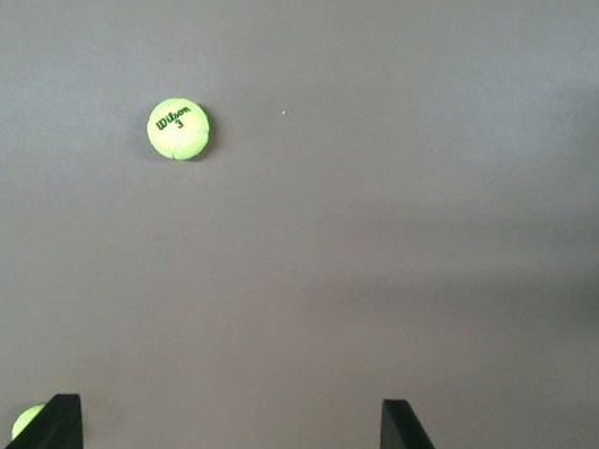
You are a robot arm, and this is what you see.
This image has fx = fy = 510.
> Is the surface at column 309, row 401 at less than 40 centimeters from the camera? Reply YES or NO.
NO.
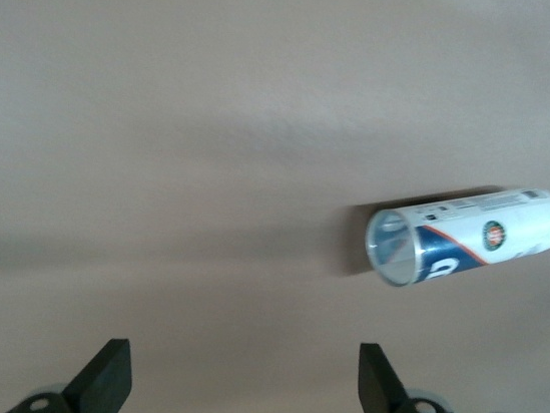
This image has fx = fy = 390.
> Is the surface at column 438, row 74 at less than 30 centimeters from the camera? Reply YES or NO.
NO.
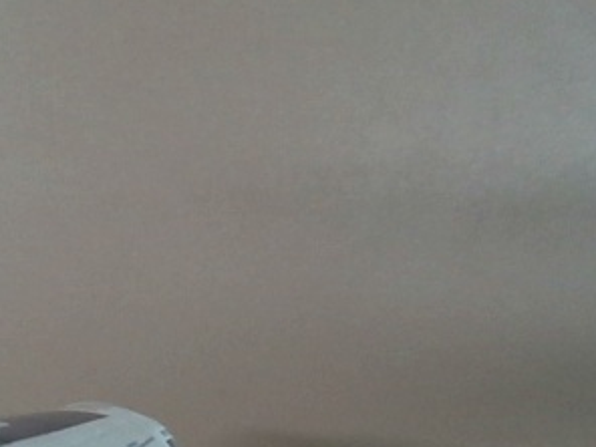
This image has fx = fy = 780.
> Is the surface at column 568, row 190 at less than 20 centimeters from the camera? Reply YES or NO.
NO.
